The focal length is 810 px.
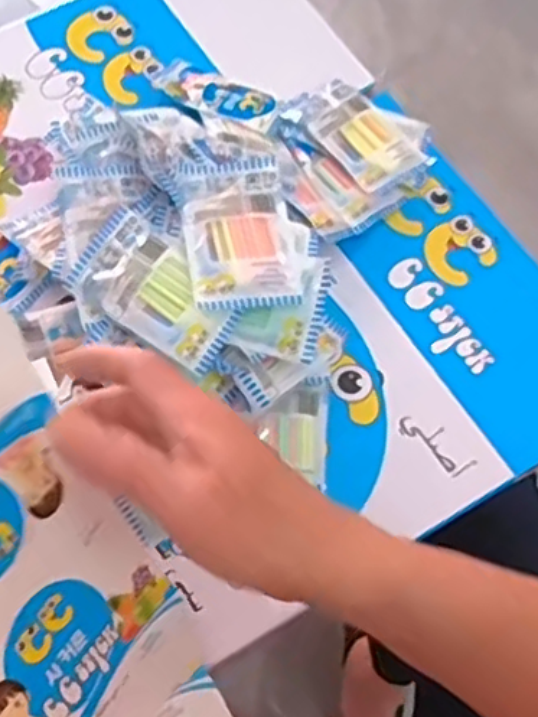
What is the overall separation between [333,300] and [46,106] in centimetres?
26.6

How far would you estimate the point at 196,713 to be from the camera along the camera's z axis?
43.0 centimetres

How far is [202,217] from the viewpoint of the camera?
50.1cm

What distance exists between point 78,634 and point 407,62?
134.6cm

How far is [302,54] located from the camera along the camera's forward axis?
25.37 inches

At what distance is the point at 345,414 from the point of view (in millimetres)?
541

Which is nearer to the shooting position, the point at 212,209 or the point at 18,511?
the point at 18,511

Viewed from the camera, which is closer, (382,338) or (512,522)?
(382,338)

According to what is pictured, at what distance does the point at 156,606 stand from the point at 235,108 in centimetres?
36.4

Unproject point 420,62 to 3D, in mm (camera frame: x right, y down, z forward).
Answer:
(253, -509, 1503)

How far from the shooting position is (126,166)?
20.43 inches

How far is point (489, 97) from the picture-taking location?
1483 millimetres

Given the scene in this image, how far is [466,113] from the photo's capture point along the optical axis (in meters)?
1.476

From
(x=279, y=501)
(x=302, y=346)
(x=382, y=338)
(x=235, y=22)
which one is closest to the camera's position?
(x=279, y=501)

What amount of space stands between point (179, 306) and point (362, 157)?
0.208 m

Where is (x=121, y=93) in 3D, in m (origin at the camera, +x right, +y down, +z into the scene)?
(-0.115, -0.204, 0.631)

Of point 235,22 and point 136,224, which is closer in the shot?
point 136,224

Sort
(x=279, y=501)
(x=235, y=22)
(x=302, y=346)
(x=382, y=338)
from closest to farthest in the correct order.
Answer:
(x=279, y=501) → (x=302, y=346) → (x=382, y=338) → (x=235, y=22)

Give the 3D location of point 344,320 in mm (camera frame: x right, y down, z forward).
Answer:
(49, -24, 573)

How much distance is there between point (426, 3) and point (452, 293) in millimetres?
1110

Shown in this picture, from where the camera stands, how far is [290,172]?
22.59 inches

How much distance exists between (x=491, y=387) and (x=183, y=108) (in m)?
0.292

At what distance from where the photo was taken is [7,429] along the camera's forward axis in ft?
1.149
